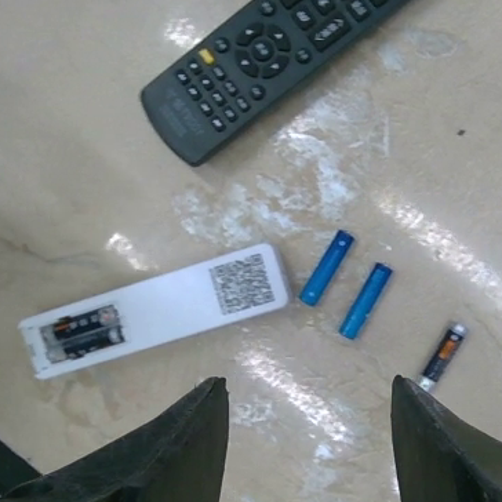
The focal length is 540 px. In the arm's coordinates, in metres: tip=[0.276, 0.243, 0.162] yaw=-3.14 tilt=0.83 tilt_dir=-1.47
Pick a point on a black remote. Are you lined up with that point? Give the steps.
Black remote: pixel (294, 26)
Going straight down, the gripper lands at: (338, 343)
Gap right in the picture ≈ -0.021 m
Gap up in the picture ≈ 0.157 m
Picture right, in the arm's axes = (cos(yaw), sin(yaw)) = (cos(-3.14), sin(-3.14)) = (-1.000, -0.002)
Picture up, in the arm's axes = (-sin(yaw), cos(yaw)) = (0.002, -1.000)
Move = gap right × picture right + gap up × picture up = -0.021 × (-1.000, -0.002) + 0.157 × (0.002, -1.000) = (0.021, -0.157) m
Target = tip + move = (0.276, 0.243) + (0.021, -0.157) = (0.297, 0.086) m
Length of the move = √(0.021² + (-0.157)²) = 0.158 m
Lined up (within 0.02 m)? 0.158 ≥ 0.02, so no
